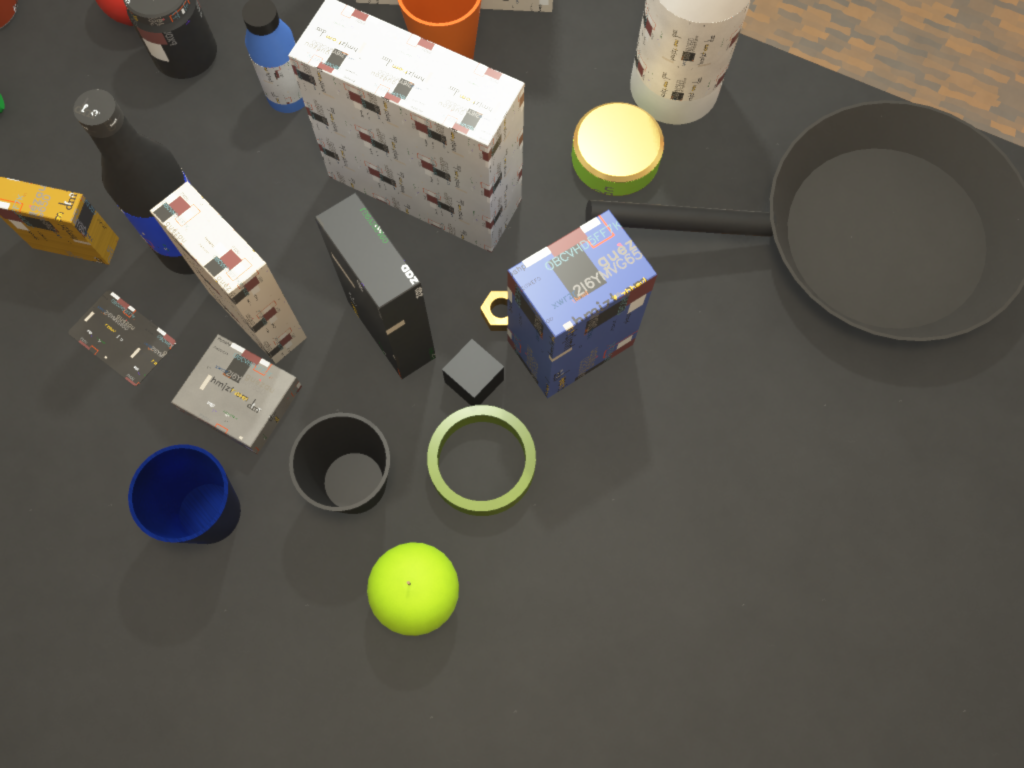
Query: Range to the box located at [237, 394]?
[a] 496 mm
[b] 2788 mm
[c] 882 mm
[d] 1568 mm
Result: c
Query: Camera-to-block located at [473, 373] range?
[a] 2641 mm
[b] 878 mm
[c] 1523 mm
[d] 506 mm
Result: b
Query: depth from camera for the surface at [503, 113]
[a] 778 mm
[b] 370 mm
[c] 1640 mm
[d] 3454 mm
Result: a
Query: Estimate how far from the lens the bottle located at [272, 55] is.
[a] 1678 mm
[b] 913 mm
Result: b
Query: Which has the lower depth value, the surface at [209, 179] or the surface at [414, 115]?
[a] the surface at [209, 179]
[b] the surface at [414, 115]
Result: b
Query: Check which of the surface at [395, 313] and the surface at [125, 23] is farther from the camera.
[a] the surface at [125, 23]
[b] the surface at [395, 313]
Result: a
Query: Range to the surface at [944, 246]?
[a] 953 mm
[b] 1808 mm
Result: a
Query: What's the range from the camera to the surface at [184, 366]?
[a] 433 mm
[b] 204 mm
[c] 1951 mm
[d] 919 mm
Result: d
